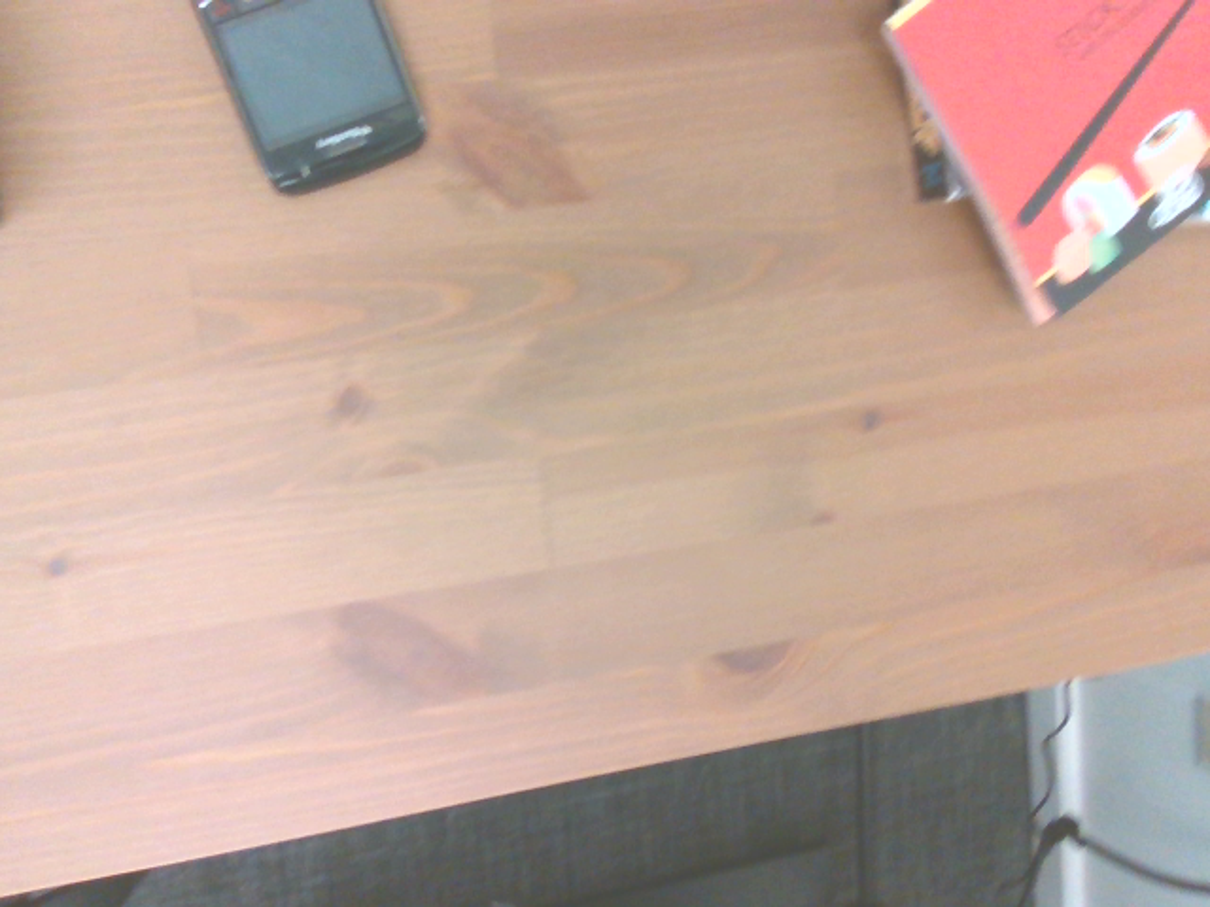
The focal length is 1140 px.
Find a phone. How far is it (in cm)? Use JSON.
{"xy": [312, 85], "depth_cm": 41.0}
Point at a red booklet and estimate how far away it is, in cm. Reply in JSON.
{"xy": [1076, 144], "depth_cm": 43.7}
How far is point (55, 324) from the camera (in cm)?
41.1
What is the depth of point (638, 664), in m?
0.470
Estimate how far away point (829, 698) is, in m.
0.490
